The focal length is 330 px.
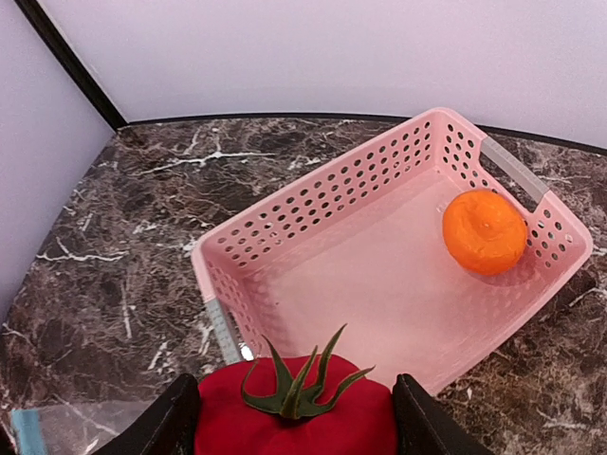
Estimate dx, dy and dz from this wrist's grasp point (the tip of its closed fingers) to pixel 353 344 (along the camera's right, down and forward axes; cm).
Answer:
(5.3, 5.4, 18.7)

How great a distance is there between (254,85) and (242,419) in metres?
0.51

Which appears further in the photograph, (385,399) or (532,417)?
(532,417)

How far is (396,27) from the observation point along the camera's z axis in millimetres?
334

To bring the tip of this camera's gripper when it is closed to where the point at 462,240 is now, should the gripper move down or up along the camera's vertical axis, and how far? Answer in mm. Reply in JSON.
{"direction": "up", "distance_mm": 42}

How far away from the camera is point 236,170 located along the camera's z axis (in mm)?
452

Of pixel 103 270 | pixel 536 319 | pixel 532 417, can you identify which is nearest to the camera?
pixel 532 417

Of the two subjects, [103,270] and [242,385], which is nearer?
[242,385]

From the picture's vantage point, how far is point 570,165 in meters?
0.31

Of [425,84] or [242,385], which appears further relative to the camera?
[425,84]

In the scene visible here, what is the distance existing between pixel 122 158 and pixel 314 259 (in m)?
0.47

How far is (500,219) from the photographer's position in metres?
0.25

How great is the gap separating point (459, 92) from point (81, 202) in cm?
68.0

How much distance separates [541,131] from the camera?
359 mm

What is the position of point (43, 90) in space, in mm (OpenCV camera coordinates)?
(-538, -294, 506)

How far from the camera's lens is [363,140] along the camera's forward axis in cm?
41.6

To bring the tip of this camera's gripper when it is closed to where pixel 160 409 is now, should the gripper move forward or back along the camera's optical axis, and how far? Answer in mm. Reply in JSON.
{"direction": "back", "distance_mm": 24}

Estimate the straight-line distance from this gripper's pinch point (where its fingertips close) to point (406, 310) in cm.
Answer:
21.6

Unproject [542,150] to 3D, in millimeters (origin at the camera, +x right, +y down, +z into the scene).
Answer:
(323, -101, 330)

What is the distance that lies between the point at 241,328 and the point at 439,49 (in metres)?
0.39

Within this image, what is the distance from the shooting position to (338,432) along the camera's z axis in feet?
0.24

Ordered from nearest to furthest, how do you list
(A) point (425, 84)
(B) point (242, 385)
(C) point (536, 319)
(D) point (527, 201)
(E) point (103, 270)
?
(B) point (242, 385) < (C) point (536, 319) < (D) point (527, 201) < (A) point (425, 84) < (E) point (103, 270)

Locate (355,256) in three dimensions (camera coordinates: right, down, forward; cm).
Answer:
(6.2, 2.9, 32.7)

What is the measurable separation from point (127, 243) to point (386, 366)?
38.9cm

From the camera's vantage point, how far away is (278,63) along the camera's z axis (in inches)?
17.47

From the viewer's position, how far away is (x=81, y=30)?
0.47 m

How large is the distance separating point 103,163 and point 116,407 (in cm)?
49.1
